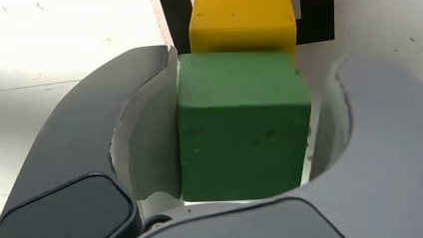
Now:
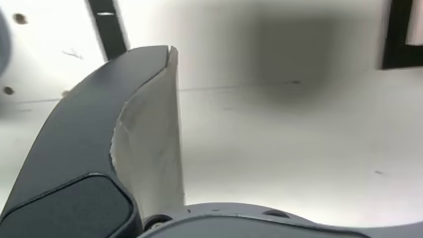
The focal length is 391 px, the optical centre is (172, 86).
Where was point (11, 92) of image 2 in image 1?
out of view
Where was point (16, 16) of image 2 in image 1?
out of view
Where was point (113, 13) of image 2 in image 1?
out of view
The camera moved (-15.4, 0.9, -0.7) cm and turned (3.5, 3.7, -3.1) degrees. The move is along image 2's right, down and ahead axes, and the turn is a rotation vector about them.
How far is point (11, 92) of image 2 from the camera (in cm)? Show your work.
Match in image 1: out of view, so can't triangulate
Depth by eye ≈ 31.5 cm
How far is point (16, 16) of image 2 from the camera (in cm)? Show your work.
Match in image 1: out of view, so can't triangulate
Depth by eye ≈ 27.3 cm
